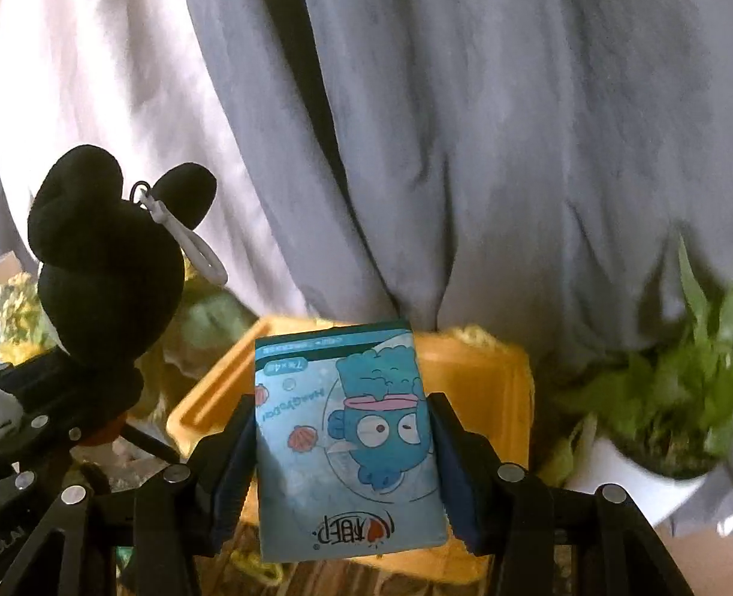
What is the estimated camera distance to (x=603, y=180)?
0.898 feet

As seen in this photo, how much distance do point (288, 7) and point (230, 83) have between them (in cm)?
8.8

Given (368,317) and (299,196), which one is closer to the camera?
(299,196)

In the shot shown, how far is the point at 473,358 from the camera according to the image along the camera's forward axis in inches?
13.70

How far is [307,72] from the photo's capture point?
10.79 inches

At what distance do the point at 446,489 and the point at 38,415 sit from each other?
0.428ft

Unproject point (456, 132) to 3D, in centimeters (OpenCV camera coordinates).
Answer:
(7.3, -13.1, 26.8)

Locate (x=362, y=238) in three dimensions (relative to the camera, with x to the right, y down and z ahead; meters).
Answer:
(-0.004, -0.056, 0.346)

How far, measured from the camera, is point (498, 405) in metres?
0.337

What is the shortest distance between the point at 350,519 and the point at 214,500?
37 millimetres

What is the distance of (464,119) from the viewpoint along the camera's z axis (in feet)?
0.808

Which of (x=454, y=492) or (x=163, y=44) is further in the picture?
(x=163, y=44)

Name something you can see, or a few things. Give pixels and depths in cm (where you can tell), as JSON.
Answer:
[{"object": "yellow bin", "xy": [487, 373], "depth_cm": 34.8}, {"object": "potted plant", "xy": [685, 403]}, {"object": "blue tissue pack", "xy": [346, 445], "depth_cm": 9.6}]

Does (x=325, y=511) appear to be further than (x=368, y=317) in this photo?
No

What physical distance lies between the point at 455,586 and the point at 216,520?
318 mm

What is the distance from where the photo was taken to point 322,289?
1.284ft

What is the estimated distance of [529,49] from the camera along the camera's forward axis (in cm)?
18.5

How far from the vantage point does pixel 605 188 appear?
27.4 cm
